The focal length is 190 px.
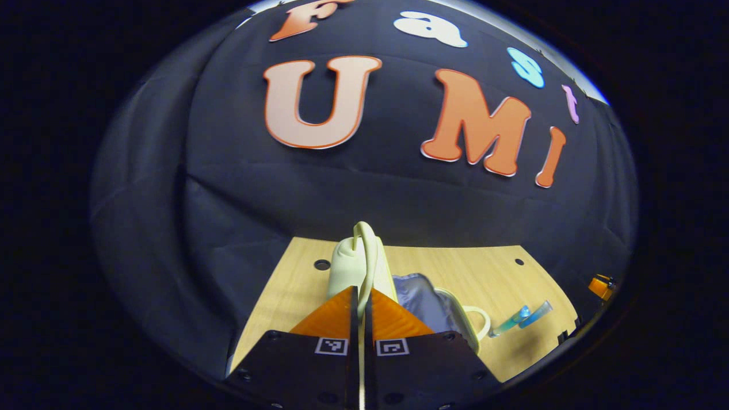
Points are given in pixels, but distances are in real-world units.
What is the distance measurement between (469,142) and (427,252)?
0.483 meters

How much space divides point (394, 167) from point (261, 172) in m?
0.406

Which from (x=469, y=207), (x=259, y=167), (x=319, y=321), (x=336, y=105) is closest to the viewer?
(x=319, y=321)

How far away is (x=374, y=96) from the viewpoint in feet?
1.303

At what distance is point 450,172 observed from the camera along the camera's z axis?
0.523 metres

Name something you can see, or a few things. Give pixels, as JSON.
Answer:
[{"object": "lid", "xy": [348, 269]}]

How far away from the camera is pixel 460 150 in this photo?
0.471 meters

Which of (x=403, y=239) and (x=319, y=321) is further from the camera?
(x=403, y=239)

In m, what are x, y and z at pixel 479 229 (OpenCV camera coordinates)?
(0.481, 0.115, 0.655)

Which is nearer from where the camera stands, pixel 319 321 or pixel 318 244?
pixel 319 321

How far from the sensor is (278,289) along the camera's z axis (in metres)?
0.427

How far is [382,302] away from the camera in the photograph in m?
0.114

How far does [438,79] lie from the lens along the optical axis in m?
0.355

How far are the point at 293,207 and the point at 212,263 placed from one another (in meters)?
0.464

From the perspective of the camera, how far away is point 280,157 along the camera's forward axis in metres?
0.479

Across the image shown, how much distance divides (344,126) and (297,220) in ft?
1.297

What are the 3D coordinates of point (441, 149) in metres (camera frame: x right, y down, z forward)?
(0.222, -0.181, 0.476)

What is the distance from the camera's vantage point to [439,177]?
53.3cm
